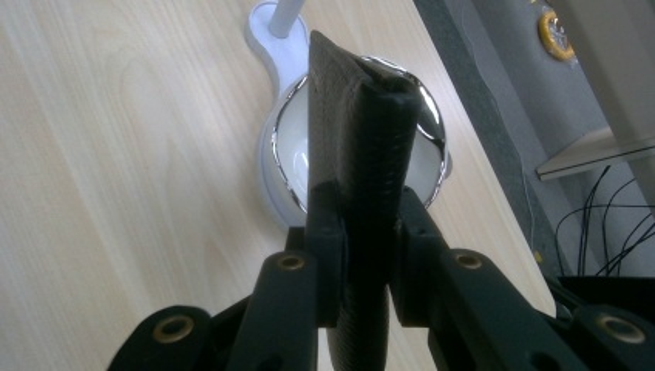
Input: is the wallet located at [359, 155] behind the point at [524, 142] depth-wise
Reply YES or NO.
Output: NO
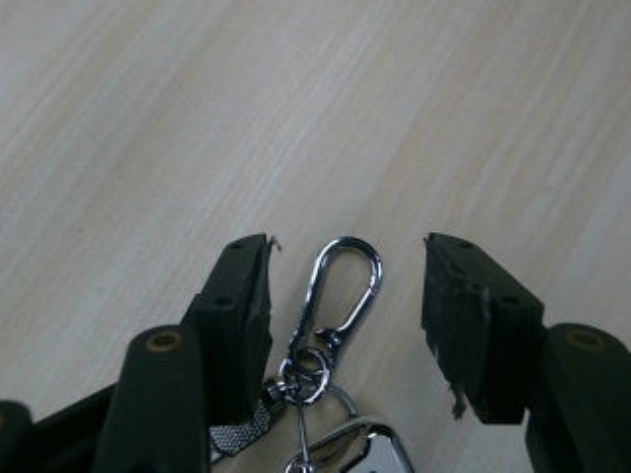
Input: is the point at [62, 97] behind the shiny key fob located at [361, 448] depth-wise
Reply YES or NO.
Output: YES
